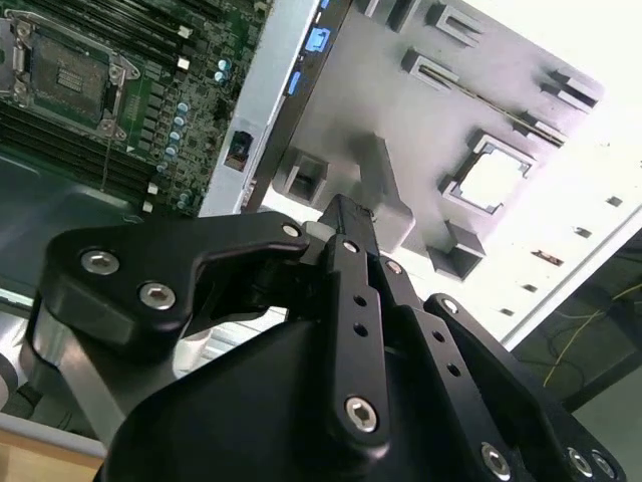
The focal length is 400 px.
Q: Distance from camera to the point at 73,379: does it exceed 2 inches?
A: Yes
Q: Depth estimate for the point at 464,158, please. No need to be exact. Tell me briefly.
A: That's 14 inches.
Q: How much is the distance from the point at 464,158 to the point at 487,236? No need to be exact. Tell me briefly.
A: roughly 4 inches
